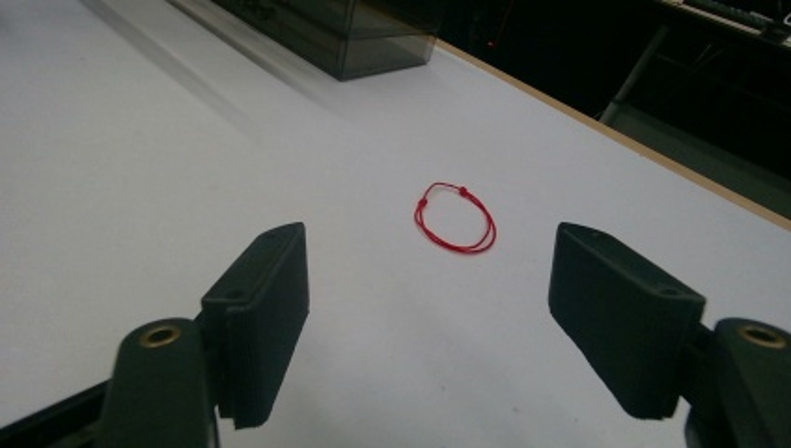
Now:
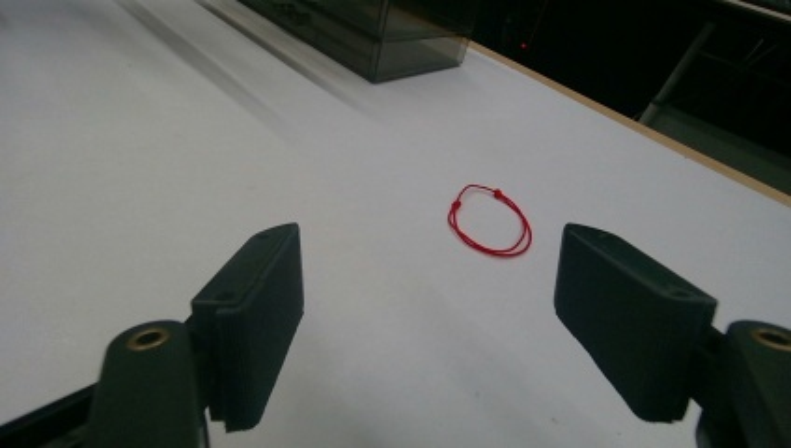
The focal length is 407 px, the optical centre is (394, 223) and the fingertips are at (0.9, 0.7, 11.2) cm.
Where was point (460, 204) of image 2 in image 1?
[426, 202]
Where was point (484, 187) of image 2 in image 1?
[450, 185]
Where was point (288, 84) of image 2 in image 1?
[252, 81]
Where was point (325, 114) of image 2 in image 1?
[291, 112]
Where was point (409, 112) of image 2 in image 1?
[376, 111]
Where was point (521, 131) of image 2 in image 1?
[486, 130]
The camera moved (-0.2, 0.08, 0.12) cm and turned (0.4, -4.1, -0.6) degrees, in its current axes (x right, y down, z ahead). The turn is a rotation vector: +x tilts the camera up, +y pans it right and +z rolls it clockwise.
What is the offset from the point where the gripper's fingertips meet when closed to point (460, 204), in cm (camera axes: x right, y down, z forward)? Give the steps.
Match in image 1: (426, 202)
Lens distortion: small
Without the rotation = (426, 202) rotated by (-0.4, 4.1, 0.6) degrees = (456, 205)
Parallax in x = 456 - 460 = -4 px, too small to triangulate
Depth ≈ 24.3 cm
Right of the camera = (x - centre x) * depth / focal length = (460 - 394) * 24.3 / 407 = 3.9 cm
Down from the camera = (y - centre y) * depth / focal length = (204 - 223) * 24.3 / 407 = -1.1 cm
From the fingertips = (right, down, depth) - fingertips = (3.9, -1.1, 24.3) - (0.9, 0.7, 11.2) = (3.0, -1.8, 13.1) cm
Would the fingertips close on that exact spot? no
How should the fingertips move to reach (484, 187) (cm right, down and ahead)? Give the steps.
Match in image 1: (450, 185)
Lens distortion: small
Without the rotation = (450, 185) rotated by (-0.4, 4.1, 0.6) degrees = (480, 188)
Parallax in x = 480 - 484 = -4 px, too small to triangulate
Depth ≈ 26.1 cm
Right of the camera = (x - centre x) * depth / focal length = (484 - 394) * 26.1 / 407 = 5.8 cm
Down from the camera = (y - centre y) * depth / focal length = (187 - 223) * 26.1 / 407 = -2.3 cm
From the fingertips = (right, down, depth) - fingertips = (5.8, -2.3, 26.1) - (0.9, 0.7, 11.2) = (4.9, -3.0, 14.9) cm
Would the fingertips close on that exact spot? no
